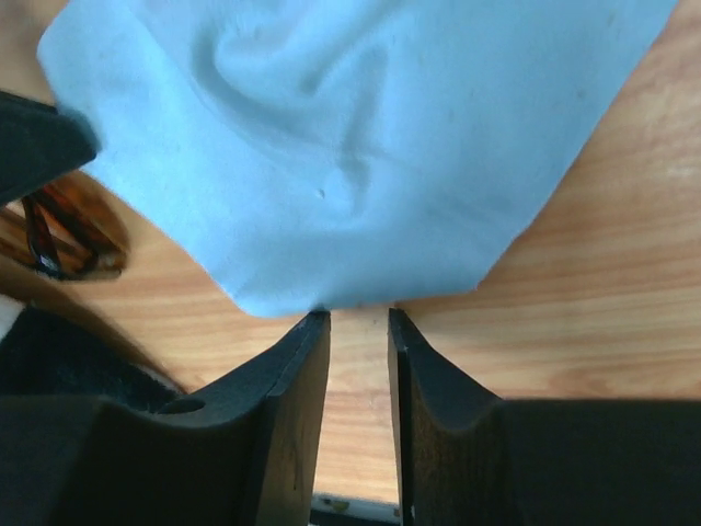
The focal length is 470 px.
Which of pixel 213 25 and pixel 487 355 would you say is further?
pixel 487 355

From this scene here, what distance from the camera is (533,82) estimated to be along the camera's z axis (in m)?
0.098

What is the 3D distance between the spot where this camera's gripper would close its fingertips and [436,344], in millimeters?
26

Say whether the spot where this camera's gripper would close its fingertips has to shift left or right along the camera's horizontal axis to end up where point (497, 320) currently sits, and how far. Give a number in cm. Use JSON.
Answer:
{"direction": "right", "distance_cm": 4.1}

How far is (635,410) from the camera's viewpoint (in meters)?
0.032

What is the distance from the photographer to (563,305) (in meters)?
0.125

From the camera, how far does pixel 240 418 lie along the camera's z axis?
6.4cm

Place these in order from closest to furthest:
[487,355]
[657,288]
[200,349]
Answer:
[657,288]
[487,355]
[200,349]

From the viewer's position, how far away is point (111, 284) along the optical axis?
0.668ft

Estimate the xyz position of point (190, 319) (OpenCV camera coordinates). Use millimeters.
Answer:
(-65, 23, 195)

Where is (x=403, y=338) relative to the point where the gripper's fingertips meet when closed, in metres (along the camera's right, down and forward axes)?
(0.011, 0.000, -0.034)

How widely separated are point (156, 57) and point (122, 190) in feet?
0.150

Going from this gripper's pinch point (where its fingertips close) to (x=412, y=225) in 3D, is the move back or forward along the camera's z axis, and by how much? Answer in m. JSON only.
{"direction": "back", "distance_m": 0.024}

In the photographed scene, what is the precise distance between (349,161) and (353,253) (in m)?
0.028

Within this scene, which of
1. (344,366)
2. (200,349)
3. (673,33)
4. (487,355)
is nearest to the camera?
(673,33)

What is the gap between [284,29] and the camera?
0.361ft

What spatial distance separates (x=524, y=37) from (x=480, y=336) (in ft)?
0.275

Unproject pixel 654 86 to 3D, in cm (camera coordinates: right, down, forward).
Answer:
(6.2, -3.6, 9.1)

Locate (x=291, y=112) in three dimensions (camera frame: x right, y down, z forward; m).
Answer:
(-0.015, -0.038, 0.120)

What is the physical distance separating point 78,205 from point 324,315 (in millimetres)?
102

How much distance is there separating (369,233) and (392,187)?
0.053ft

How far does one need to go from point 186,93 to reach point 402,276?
0.077 metres

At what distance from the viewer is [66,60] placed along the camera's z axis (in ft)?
0.434

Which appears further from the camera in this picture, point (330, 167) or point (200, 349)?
point (200, 349)

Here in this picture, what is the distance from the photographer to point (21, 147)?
0.421 feet

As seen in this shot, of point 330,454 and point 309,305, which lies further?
point 330,454

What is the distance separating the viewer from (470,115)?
105mm
